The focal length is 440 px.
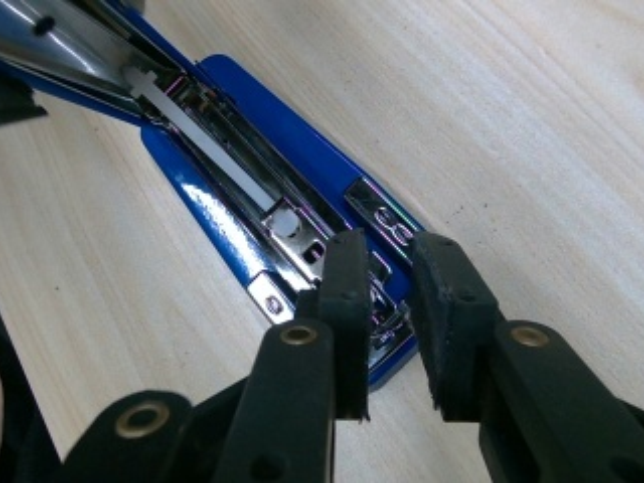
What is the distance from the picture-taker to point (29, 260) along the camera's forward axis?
192 mm

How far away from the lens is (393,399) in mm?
137

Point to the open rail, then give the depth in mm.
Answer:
(218,151), 146 mm

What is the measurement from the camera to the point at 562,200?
0.442ft

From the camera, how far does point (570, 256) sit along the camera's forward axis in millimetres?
130

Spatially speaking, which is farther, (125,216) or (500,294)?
(125,216)

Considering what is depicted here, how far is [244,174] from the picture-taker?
142 mm

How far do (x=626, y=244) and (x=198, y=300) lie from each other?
0.145 meters

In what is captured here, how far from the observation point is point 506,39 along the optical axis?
0.152 m

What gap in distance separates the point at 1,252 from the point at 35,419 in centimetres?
8.7

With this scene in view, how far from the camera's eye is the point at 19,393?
224 mm

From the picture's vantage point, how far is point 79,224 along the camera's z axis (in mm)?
189

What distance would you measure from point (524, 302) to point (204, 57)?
16.0cm

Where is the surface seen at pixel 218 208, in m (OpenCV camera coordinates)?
(-0.034, -0.011, 0.148)

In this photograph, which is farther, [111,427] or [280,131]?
[280,131]

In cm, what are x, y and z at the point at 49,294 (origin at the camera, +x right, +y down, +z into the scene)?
(-11.1, 2.2, 18.5)

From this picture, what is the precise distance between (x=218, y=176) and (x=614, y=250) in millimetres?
128

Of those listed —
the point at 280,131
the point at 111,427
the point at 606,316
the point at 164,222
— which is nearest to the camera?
the point at 111,427
